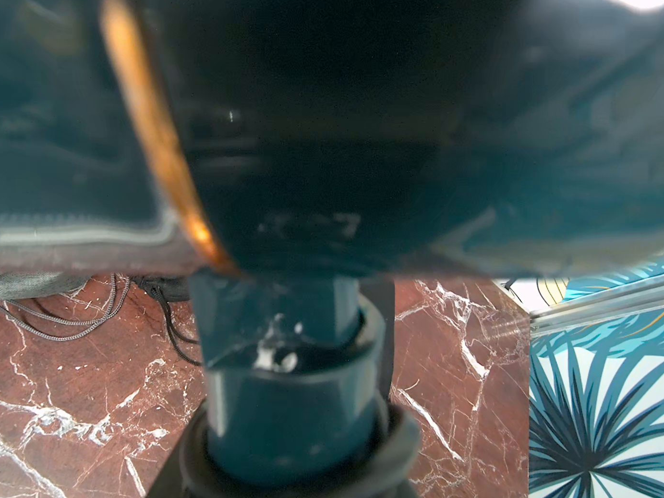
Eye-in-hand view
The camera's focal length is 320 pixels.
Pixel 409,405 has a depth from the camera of 50.2cm.
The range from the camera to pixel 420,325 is 57.7cm.
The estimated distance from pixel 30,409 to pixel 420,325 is 52.3cm.
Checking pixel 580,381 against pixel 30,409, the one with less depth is pixel 30,409.
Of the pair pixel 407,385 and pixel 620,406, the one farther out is pixel 620,406.
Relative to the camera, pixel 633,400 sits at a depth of 60.0cm.
